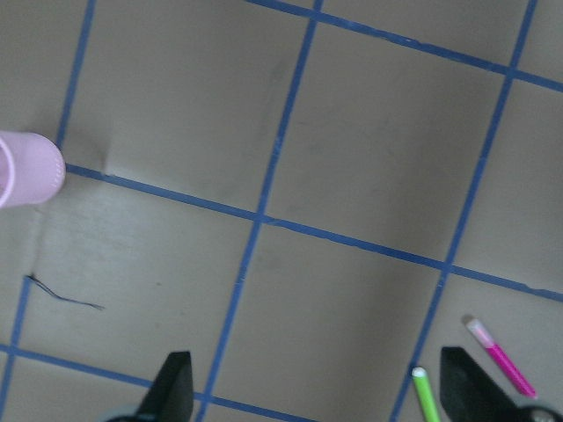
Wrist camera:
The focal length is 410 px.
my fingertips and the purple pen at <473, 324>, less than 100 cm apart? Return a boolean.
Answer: True
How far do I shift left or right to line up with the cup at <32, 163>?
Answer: Left by 26.5 cm.
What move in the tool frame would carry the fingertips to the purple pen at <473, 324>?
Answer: Right by 22.1 cm, down by 12.0 cm, forward by 33.3 cm.
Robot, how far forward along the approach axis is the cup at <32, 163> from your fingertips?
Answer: 25.9 cm.
